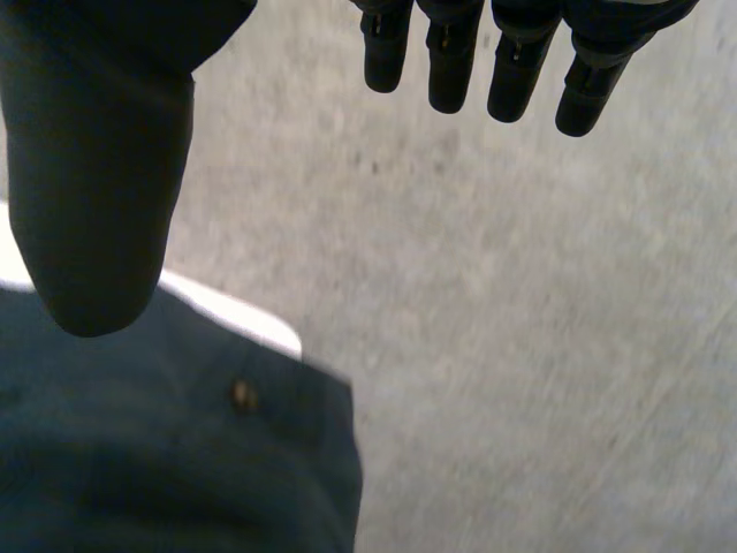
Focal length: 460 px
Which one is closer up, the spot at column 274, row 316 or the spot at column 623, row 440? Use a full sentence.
Of the spot at column 274, row 316 and the spot at column 623, row 440, the shallower in depth is the spot at column 274, row 316.
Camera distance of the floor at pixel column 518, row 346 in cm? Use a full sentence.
The camera sees the floor at pixel column 518, row 346 at a depth of 60.6 cm.
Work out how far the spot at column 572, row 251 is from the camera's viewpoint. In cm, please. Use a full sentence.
From where the picture was taken, the spot at column 572, row 251 is about 57.4 cm away.
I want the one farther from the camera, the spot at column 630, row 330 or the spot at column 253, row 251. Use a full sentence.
In this photo, of the spot at column 630, row 330 and the spot at column 253, row 251, the more distant one is the spot at column 630, row 330.
